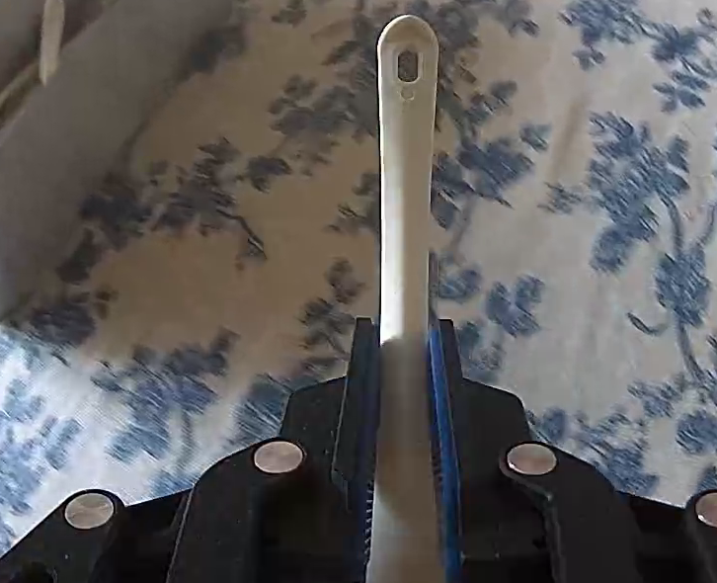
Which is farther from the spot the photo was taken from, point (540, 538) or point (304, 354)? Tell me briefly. Farther: point (304, 354)
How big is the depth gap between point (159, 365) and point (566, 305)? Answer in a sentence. My estimate is 1.0 in.
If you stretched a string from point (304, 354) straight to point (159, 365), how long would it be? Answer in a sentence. That's roughly 2.0 in.
